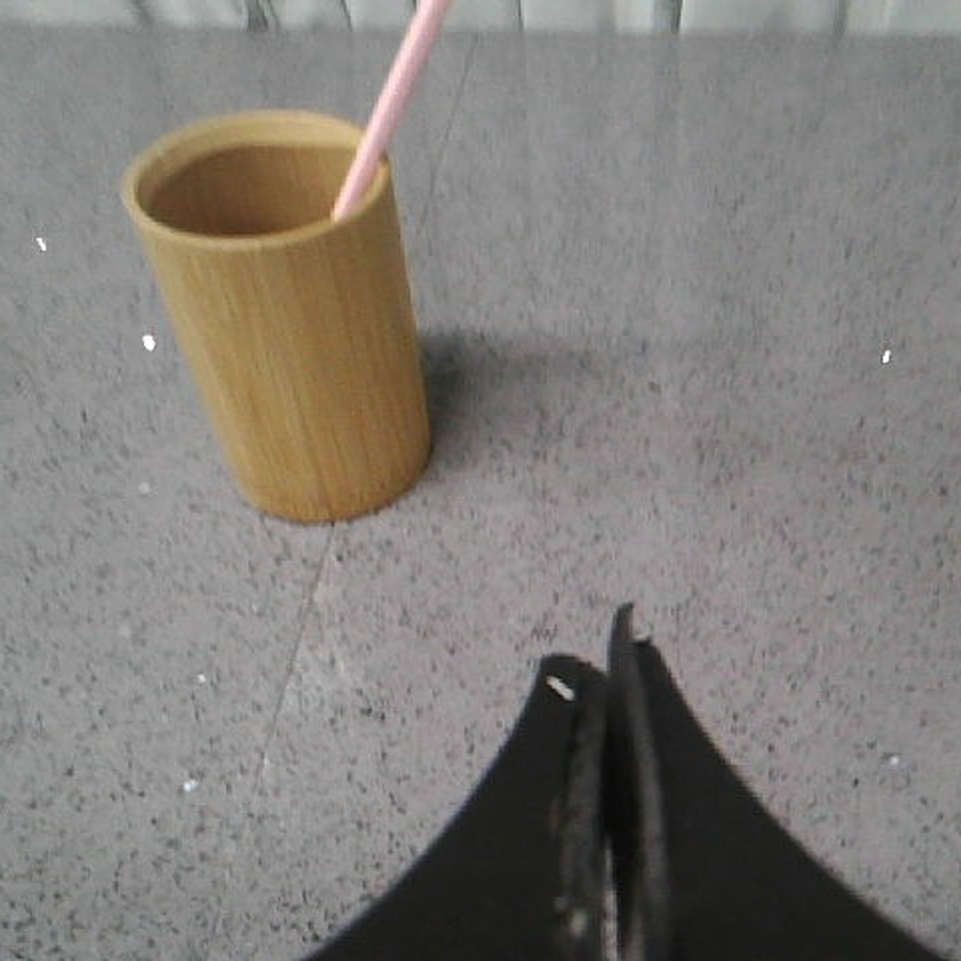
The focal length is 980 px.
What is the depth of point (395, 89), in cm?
30.6
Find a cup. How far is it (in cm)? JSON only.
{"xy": [291, 305], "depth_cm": 30.5}
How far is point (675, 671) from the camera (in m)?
0.34
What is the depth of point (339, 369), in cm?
33.0
